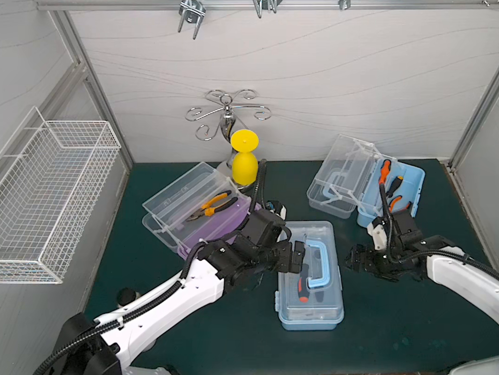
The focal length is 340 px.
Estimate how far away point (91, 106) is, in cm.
102.3
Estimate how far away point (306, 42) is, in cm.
91.9
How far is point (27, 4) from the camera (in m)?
0.773
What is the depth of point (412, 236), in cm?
70.8
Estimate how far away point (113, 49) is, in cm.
93.2
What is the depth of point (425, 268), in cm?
63.3
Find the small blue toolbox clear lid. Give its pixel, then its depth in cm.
(341, 186), 103.9 cm
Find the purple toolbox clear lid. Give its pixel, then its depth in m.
(202, 197), 0.998 m
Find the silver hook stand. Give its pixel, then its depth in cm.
(223, 118), 96.6 cm
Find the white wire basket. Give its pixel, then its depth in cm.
(26, 216), 69.5 cm
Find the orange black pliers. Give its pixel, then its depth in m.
(214, 205), 0.994 m
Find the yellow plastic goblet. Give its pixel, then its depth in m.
(245, 165), 0.984 m
